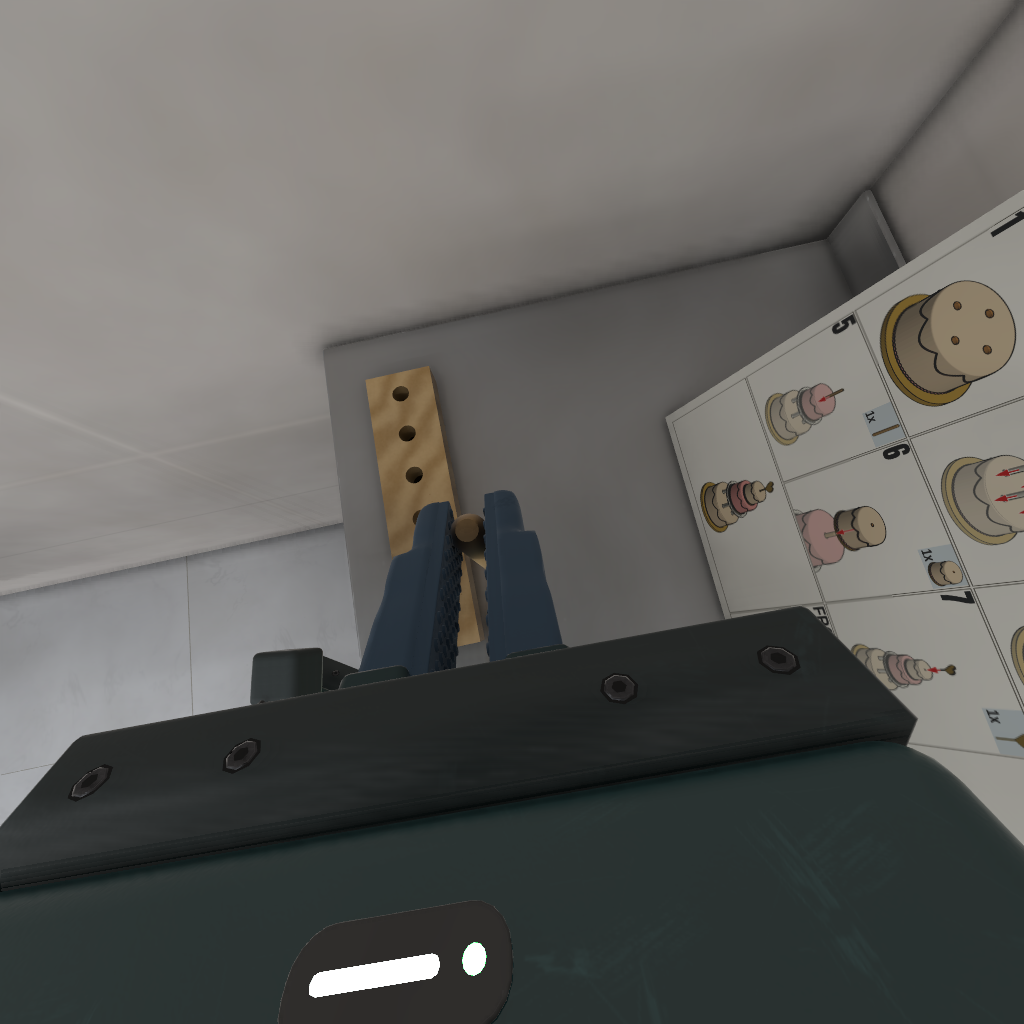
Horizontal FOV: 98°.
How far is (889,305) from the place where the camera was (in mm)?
301

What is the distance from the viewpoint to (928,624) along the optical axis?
0.295 metres

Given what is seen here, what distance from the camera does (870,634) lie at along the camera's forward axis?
1.063 ft

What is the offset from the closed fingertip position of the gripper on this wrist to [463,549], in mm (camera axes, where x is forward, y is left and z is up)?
(-18, 1, -8)

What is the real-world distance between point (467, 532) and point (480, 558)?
0.023 meters

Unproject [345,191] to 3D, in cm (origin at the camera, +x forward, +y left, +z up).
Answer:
(35.4, 13.3, 25.7)

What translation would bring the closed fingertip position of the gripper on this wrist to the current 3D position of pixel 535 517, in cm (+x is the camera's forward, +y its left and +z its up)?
(31.5, -3.8, -0.2)

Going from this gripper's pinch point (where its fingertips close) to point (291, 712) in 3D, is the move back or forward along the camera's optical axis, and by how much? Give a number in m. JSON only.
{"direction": "back", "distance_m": 0.089}

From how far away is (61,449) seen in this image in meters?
0.624

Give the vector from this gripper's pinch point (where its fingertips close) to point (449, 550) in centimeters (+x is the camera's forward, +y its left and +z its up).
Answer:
(-2.6, 0.4, -0.8)

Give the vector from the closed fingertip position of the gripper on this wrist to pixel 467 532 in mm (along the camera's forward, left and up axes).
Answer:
(-20, 0, -3)

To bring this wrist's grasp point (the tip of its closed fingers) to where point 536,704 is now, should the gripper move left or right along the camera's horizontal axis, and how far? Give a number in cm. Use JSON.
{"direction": "right", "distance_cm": 1.7}

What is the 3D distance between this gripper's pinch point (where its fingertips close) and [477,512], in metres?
0.320

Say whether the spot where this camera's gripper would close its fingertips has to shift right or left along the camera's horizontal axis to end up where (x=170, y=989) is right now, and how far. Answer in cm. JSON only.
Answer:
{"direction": "left", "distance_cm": 1.6}

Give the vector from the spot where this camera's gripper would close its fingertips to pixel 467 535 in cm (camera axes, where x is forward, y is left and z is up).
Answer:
(-2.1, 0.0, -0.4)

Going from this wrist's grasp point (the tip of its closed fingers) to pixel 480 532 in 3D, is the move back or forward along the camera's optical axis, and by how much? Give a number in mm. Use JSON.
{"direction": "back", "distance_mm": 20}

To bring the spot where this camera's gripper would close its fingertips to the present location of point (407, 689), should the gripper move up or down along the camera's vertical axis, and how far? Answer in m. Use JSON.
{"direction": "down", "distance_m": 0.022}

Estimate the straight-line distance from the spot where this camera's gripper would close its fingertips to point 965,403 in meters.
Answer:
0.324
